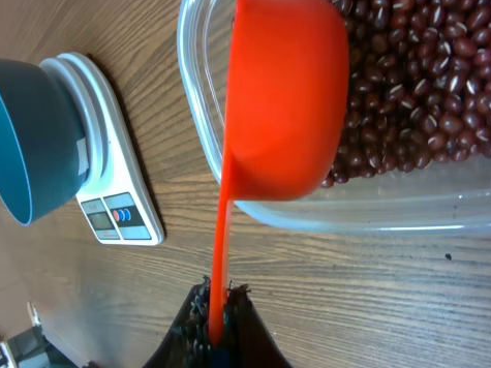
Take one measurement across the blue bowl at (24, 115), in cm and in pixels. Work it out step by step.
Physical size ≈ 13.9 cm
Edges: (0, 59), (59, 206)
Size in the image = √((59 − 0)² + (206 − 59)²) = 158 px
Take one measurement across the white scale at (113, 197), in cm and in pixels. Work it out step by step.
Physical size ≈ 21.4 cm
Edges: (62, 54), (131, 244)
Size in the image = √((131 − 62)² + (244 − 54)²) = 202 px
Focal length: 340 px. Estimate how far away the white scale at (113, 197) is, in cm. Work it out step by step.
Depth = focal length × physical size ÷ size in the image = 340 × 21.4 ÷ 202 = 36.0 cm
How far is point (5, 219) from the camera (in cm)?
92.9
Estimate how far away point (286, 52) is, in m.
0.091
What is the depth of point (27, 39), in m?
0.464
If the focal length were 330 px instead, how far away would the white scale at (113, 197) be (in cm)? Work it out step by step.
Depth = focal length × physical size ÷ size in the image = 330 × 21.4 ÷ 202 = 35.0 cm
